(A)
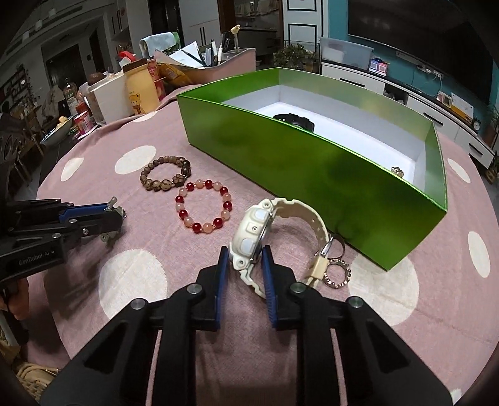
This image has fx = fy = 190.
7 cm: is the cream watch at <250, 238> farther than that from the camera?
Yes.

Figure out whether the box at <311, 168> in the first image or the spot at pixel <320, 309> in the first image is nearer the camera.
The spot at pixel <320, 309> in the first image.

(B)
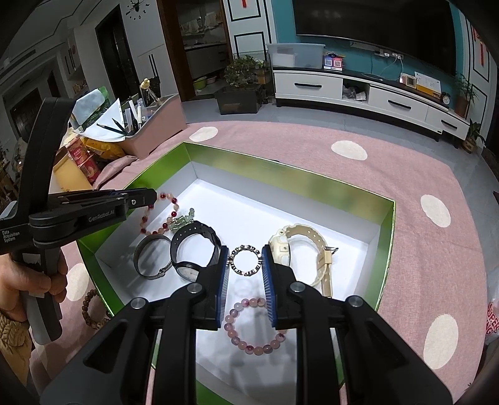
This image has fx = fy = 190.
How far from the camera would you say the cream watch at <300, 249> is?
19.9 cm.

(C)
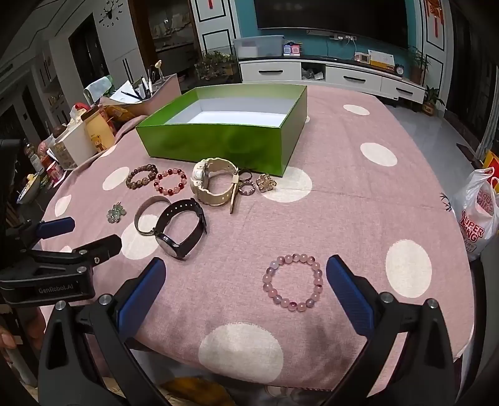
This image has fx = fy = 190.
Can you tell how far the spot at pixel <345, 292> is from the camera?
8.1 cm.

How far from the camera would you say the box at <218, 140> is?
25.0 cm.

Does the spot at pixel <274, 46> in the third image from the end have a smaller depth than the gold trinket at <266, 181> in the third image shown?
No.

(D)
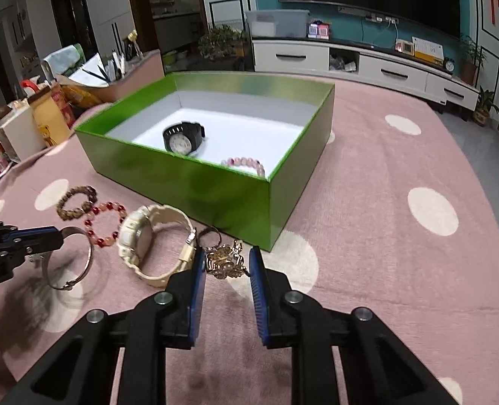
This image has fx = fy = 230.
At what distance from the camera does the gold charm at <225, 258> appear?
12.6 cm.

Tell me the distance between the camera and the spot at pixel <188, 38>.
292.0 cm.

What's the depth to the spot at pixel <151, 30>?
201.9 cm.

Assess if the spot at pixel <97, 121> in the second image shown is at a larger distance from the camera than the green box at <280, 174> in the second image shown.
Yes.

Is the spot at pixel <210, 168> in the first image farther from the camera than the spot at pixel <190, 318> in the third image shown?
Yes.

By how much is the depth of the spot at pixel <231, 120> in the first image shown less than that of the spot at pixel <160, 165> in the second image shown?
8.6 cm.

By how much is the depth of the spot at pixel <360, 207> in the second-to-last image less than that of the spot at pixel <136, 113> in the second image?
17.6 cm.

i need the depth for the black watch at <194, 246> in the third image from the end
22.0 cm.

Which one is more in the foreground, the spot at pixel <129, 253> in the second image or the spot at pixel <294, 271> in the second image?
The spot at pixel <294, 271> in the second image.

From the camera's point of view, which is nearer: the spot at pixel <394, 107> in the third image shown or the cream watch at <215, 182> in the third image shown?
The cream watch at <215, 182> in the third image shown.

